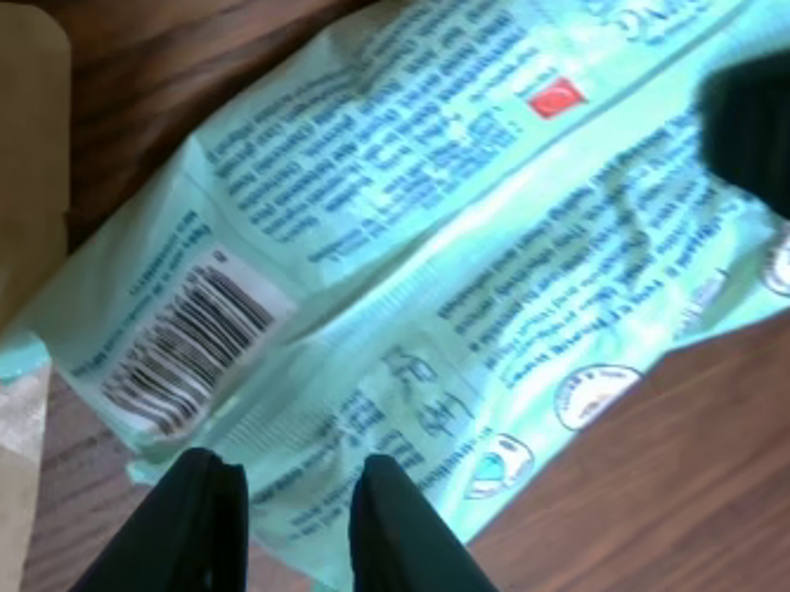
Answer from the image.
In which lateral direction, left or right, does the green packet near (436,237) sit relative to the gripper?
Easy: right.
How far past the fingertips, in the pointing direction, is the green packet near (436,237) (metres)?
Approx. 0.019 metres.
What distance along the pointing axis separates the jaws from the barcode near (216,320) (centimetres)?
About 1.7 centimetres, forward only.
